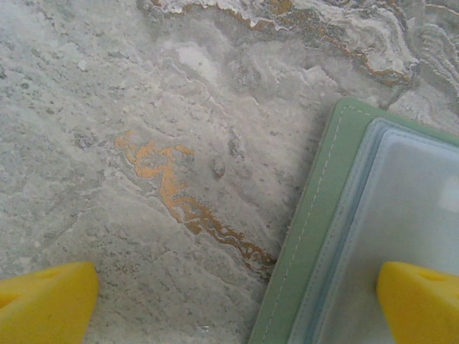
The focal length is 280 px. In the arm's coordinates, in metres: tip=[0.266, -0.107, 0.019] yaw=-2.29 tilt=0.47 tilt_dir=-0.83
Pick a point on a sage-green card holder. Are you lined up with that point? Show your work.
Sage-green card holder: at (289, 314)
Spot straight below the gripper: (235, 271)
Offset right in the image ~ 0.019 m
Offset up in the image ~ -0.015 m
Image right, in the arm's axes = (cos(yaw), sin(yaw)) = (cos(-2.29), sin(-2.29)) = (-0.659, -0.752)
Image up, in the arm's axes = (-sin(yaw), cos(yaw)) = (0.752, -0.659)
Move = offset right * image right + offset up * image up = 0.019 * (-0.659, -0.752) + (-0.015) * (0.752, -0.659) = (-0.024, -0.004) m
New position = tip + move = (0.266, -0.107) + (-0.024, -0.004) = (0.242, -0.111) m
Length of the move = sqrt((-0.024)**2 + (-0.004)**2) = 0.024 m
Lined up (within 0.02 m)? 0.024 >= 0.02, so no
